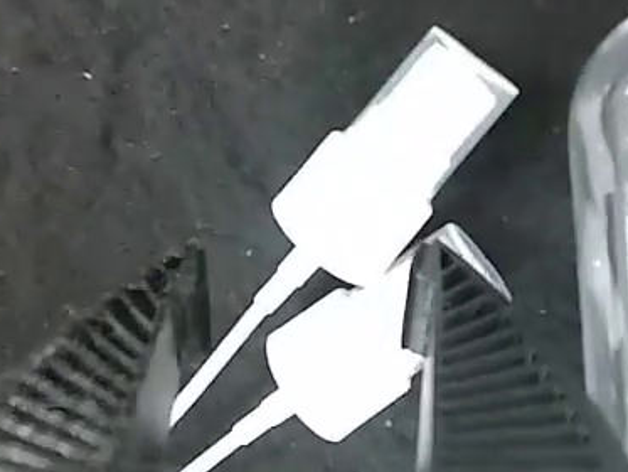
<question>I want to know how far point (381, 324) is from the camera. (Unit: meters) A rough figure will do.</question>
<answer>0.14 m.</answer>
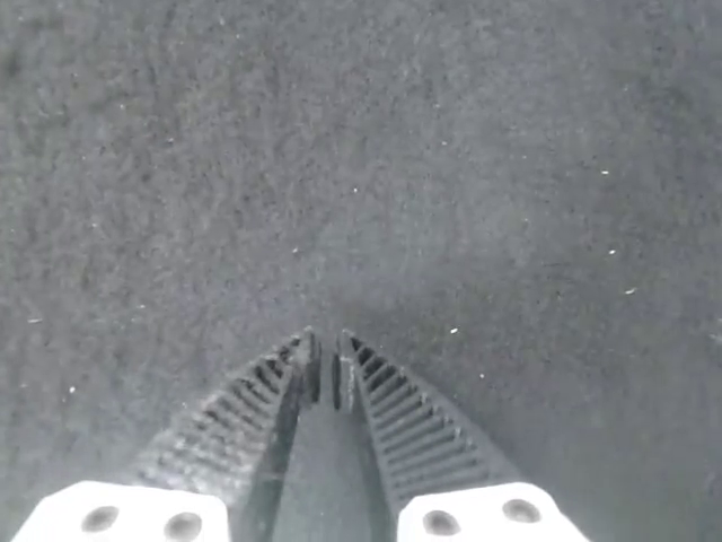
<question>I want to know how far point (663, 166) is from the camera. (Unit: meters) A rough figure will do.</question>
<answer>0.16 m.</answer>
